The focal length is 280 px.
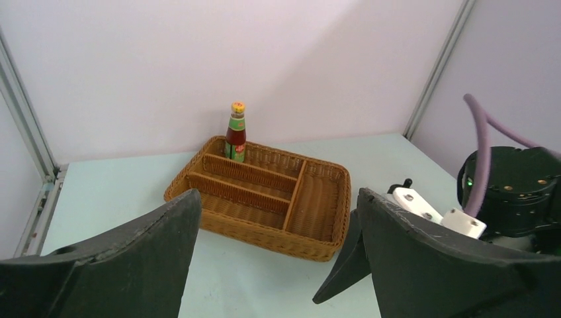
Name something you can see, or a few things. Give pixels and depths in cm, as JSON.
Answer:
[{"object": "tray", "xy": [331, 248], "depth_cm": 55.9}]

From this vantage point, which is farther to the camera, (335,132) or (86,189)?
(335,132)

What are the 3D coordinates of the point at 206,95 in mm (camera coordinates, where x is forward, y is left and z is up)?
(767, 203, 174)

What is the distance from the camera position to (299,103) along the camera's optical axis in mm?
887

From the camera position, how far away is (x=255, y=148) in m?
0.807

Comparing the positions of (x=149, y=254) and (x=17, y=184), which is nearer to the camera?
(x=149, y=254)

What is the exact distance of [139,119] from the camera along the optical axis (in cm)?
74.1

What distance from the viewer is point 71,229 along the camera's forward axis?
22.67 inches

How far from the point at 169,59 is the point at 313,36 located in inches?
14.92

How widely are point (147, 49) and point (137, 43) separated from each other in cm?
2.2

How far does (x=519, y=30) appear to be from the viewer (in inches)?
30.59

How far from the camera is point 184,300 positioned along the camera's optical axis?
497 millimetres

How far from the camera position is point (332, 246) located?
558 mm

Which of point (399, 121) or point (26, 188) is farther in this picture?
point (399, 121)

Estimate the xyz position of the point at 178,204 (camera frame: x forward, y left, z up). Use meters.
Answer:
(0.117, 0.043, -0.018)

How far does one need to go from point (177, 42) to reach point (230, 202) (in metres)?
0.396

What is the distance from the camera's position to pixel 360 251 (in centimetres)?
29.0

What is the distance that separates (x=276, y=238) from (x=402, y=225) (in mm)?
505
